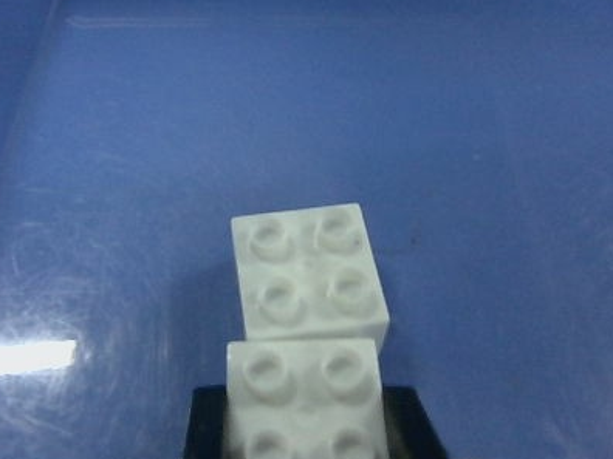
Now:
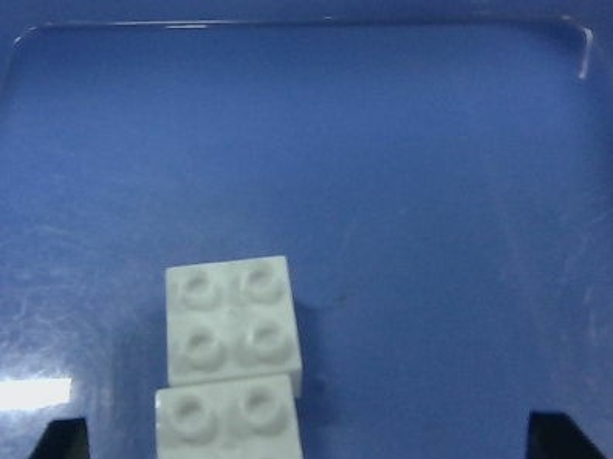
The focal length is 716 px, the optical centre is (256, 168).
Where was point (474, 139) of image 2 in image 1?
[551, 91]
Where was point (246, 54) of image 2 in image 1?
out of view
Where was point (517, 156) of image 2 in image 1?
[597, 110]
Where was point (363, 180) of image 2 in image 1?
[433, 125]
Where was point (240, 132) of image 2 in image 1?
[304, 71]
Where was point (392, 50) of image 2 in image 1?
out of view
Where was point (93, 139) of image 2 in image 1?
[150, 70]
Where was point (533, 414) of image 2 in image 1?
on the gripper
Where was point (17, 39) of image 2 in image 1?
out of view
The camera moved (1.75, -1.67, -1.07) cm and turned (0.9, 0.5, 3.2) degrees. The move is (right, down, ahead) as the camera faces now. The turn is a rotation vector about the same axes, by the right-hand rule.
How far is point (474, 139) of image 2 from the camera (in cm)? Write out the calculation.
Same point in image 1: (551, 91)
Lens distortion: small
Without the rotation = (551, 91) rotated by (-0.9, -0.5, -3.2) degrees = (539, 87)
Shift in x = 539 - 474 = 65 px
Pixels from centre = 539 - 256 = 283 px
Depth = (focal length · move right - pixels from centre · move ahead) / shift = (716 · 1.75 - 283 · (-1.07)) / 65 = (1253 - (-302.81)) / 65 = 1555.81 / 65 = 23.9 cm
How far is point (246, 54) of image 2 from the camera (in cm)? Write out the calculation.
Same point in image 1: out of view, so can't triangulate
Depth by eye ≈ 26.9 cm
